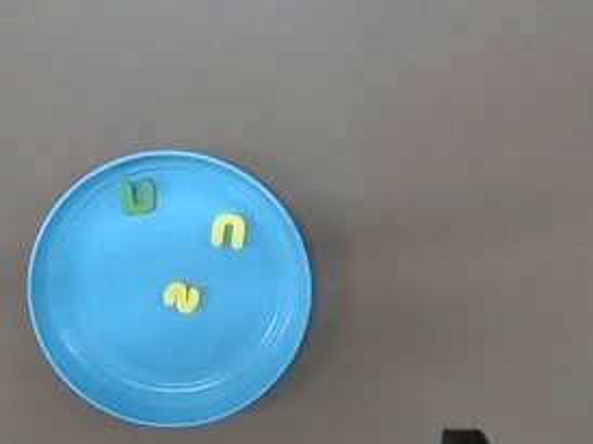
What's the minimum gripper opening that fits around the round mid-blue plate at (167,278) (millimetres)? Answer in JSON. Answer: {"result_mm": 196}
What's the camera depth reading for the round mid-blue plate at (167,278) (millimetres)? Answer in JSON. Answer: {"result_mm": 601}
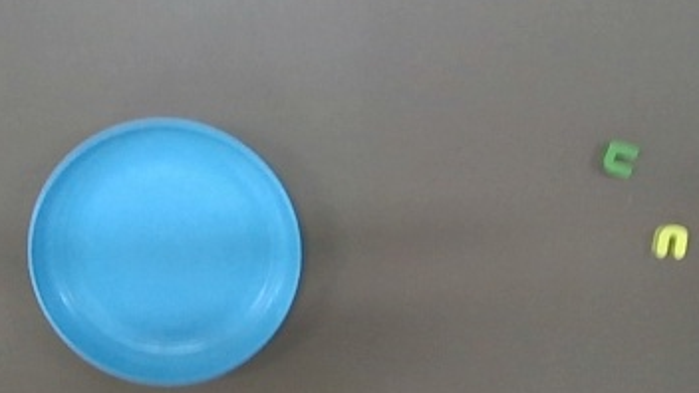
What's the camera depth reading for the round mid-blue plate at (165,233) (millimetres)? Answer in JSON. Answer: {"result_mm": 575}
